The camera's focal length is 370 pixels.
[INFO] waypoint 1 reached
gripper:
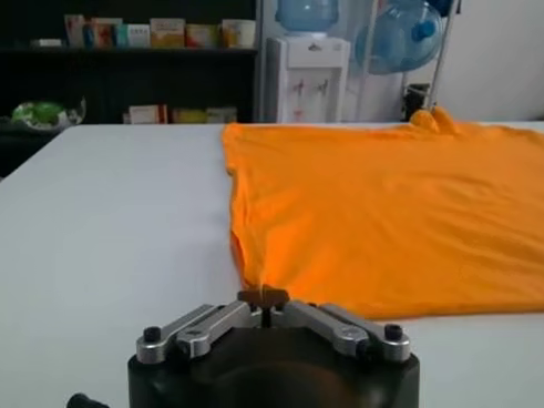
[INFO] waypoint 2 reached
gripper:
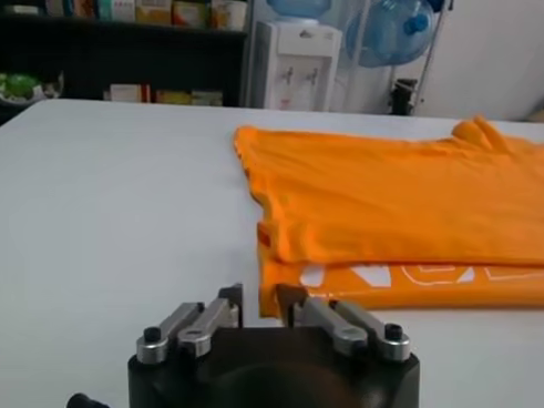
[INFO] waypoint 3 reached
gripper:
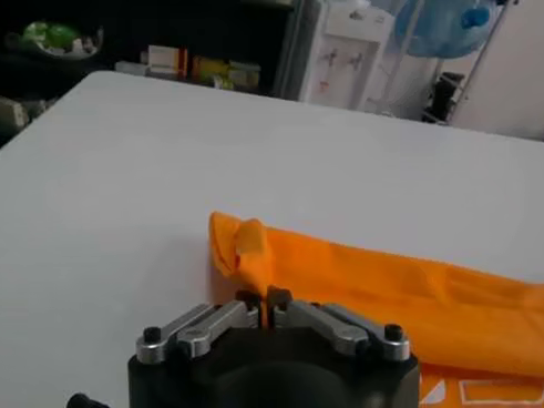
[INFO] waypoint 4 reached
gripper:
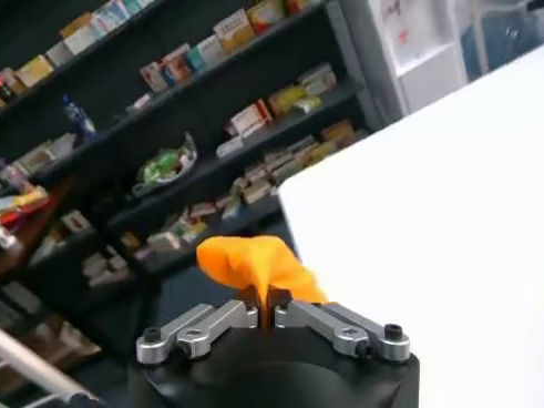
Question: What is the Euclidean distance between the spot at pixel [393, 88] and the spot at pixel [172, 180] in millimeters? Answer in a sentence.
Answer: I'd say 1033 millimetres.

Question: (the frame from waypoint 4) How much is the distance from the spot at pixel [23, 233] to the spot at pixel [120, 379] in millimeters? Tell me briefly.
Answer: Around 801 millimetres, point to point.

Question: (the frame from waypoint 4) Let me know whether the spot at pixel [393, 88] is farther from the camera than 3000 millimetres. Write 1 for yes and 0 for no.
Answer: 0

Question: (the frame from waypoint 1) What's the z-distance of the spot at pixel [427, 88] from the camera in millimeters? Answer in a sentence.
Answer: That's 1897 millimetres.

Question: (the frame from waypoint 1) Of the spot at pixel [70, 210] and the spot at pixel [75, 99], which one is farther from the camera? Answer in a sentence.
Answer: It would be the spot at pixel [75, 99].

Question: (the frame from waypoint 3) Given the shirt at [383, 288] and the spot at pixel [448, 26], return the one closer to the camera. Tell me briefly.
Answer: The shirt at [383, 288], I think.

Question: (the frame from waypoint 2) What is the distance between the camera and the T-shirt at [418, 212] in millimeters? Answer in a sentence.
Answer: It's about 356 millimetres away.

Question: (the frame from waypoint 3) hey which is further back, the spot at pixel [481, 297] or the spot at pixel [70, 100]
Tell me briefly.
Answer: Probably the spot at pixel [70, 100].

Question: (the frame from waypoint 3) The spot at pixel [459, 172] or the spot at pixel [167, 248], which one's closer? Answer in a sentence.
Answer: The spot at pixel [167, 248] is in front.

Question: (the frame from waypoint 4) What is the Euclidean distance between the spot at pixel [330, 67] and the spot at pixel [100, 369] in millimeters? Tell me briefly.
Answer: Close to 1795 millimetres.

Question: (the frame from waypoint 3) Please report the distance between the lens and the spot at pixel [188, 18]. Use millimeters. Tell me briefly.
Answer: Approximately 1623 millimetres.

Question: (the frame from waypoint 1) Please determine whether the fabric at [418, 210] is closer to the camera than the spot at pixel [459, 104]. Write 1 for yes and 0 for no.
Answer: 1

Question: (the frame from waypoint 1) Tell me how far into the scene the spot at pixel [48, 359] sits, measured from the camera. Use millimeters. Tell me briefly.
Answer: Somewhere near 200 millimetres.

